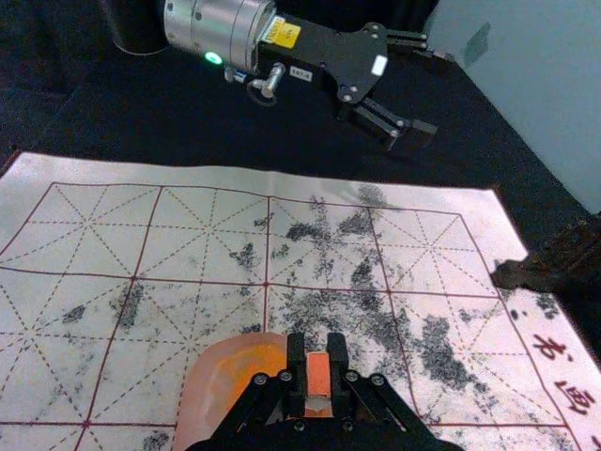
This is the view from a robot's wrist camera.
Operator: For this photo, is the spot at (213, 176) or the spot at (572, 265) closer to the camera?
Robot: spot at (572, 265)
Operator: ok so the spot at (185, 328) and the spot at (484, 225), which one is further away from the camera in this shot
Robot: spot at (484, 225)
Operator: Depth of the spot at (413, 316) from the viewer, in inches? Number only.
Robot: 11.2
